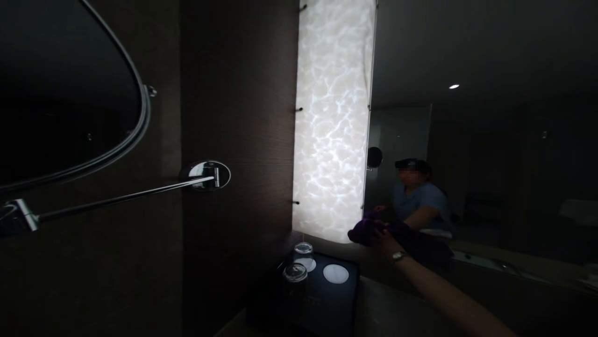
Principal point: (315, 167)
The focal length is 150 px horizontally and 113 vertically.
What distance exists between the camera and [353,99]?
480 millimetres

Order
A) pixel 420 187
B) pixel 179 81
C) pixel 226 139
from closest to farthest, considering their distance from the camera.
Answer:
pixel 179 81, pixel 226 139, pixel 420 187

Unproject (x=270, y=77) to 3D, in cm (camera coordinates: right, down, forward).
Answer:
(-13.5, -36.1, 44.8)

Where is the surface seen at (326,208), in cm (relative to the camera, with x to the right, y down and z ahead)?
(4.2, 19.4, 52.9)

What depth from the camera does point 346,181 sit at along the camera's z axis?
0.49 m

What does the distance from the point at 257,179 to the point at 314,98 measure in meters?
0.42

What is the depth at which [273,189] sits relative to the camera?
494mm

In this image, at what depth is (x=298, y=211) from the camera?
0.59 metres

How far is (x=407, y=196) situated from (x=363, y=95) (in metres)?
0.91

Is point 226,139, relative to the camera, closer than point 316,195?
Yes

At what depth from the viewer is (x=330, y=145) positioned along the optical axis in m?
0.52

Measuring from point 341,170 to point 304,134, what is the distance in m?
0.23

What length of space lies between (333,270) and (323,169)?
1.543ft

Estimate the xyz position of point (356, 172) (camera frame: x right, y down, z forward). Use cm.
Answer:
(14.0, 2.2, 50.2)

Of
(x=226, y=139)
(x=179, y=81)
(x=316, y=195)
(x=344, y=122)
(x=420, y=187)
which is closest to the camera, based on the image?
(x=179, y=81)

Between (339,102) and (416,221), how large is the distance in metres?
0.73

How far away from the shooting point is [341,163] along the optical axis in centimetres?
49.7

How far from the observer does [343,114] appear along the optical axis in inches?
19.23

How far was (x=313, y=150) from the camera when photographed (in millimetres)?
546

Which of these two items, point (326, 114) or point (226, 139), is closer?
point (226, 139)

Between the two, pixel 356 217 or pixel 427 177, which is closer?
pixel 356 217

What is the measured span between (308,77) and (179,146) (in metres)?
0.52

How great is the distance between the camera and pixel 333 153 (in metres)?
0.51
